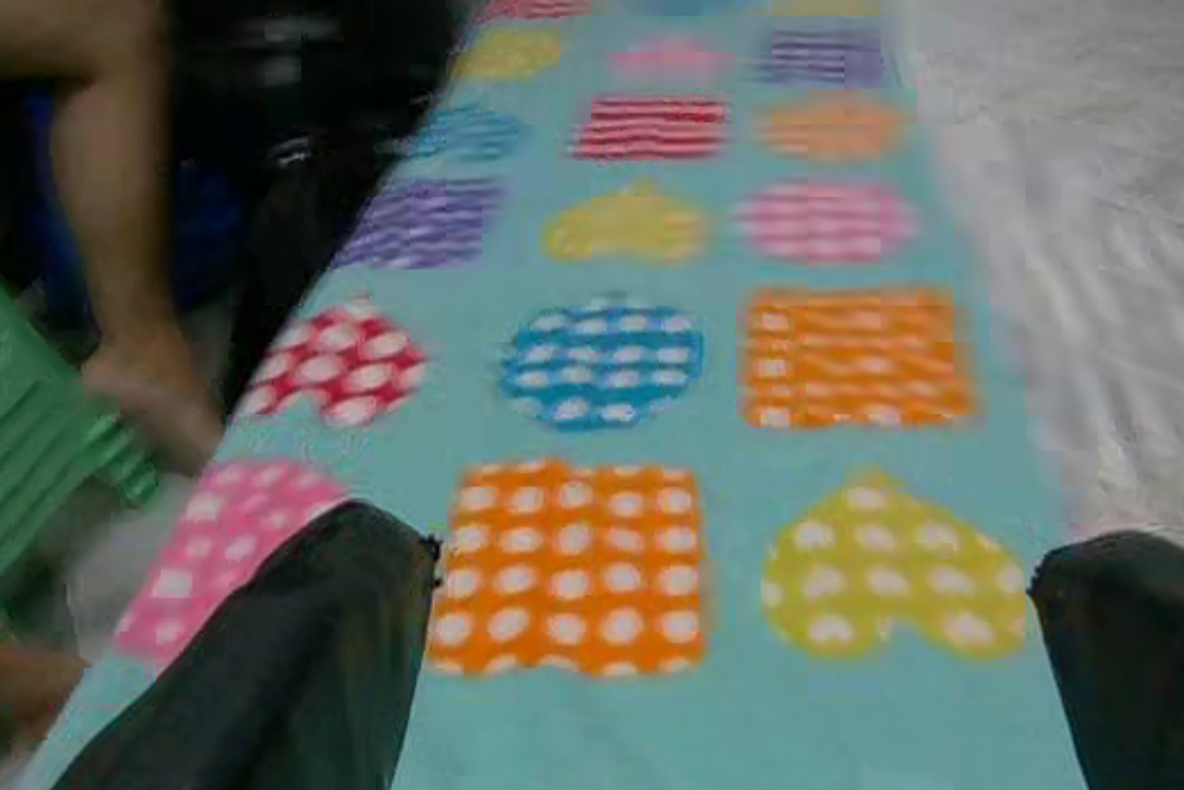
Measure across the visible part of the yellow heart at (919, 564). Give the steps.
Physical size: about 12.3 cm
Edges: (766, 564), (1017, 564)
Apparent size = 1017 - 766 = 251 px
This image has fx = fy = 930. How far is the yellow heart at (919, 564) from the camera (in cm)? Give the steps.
Depth = focal length * physical size / apparent size = 930 * 12.3 / 251 = 45.6 cm
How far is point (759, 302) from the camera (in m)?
0.63
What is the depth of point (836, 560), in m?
0.46
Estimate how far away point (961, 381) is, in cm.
55.6
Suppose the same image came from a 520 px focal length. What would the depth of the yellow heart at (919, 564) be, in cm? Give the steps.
Depth = focal length * physical size / apparent size = 520 * 12.3 / 251 = 25.5 cm
